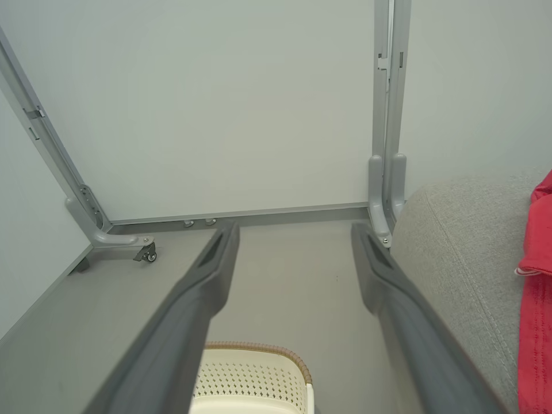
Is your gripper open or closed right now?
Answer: It's open.
What's the camera's distance to pixel (323, 84)?
Answer: About 28.4 inches
Please report the distance between the lens and pixel (387, 188).
Answer: About 33.0 inches
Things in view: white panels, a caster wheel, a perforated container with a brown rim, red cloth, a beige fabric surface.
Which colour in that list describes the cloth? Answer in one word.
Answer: Red
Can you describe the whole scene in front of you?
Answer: I see a grey floor enclosed by white panels in grey metal frames, at least one of which stands on a foot with a caster wheel. A cream basket with a brown rim sits at the bottom of the view between my gripper fingers. On the right is a light beige, fabric-covered piece of furniture with red cloth at the edge of the view.
Measured from the camera, is the point near (457, 270) farther than pixel (480, 22)? Write 1 for yes and 0 for no.
Answer: 0
Tell me the distance from the viewpoint to pixel (290, 136).
Answer: About 31.7 inches
